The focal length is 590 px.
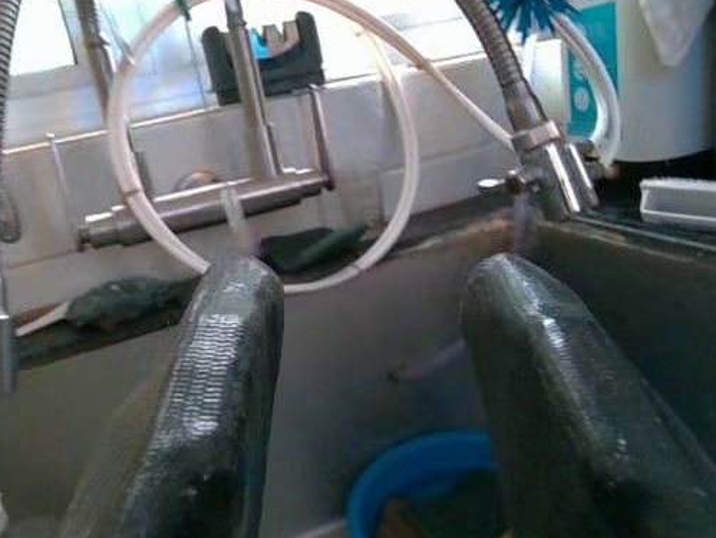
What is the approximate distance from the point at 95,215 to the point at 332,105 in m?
0.203

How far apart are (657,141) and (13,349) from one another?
0.434 meters

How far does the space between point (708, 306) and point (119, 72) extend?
39.2 cm

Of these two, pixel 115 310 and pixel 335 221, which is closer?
pixel 115 310

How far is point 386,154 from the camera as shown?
489mm

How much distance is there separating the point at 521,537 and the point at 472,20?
0.281 metres

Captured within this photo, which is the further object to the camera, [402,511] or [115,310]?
[402,511]

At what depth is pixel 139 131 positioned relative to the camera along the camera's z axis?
418 mm

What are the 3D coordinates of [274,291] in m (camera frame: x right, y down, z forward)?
(-0.013, 0.003, 0.090)

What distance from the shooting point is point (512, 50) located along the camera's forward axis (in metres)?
0.300

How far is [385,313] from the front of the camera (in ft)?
1.499

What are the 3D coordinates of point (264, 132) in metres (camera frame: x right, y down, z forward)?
(-0.068, -0.099, 0.411)

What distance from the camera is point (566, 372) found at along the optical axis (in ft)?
0.219

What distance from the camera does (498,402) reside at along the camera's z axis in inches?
3.39

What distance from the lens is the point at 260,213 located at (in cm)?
41.7

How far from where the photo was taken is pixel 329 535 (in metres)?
0.478

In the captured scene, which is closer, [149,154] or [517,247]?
[149,154]

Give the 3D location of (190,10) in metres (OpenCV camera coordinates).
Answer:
(-0.113, -0.174, 0.376)

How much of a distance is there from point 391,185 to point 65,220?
0.840 ft

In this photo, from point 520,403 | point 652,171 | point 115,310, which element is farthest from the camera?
point 652,171

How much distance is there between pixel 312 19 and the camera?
452 millimetres

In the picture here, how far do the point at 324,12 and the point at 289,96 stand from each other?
7.4 centimetres

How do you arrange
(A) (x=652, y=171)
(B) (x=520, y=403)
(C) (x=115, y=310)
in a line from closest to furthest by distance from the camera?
(B) (x=520, y=403), (C) (x=115, y=310), (A) (x=652, y=171)
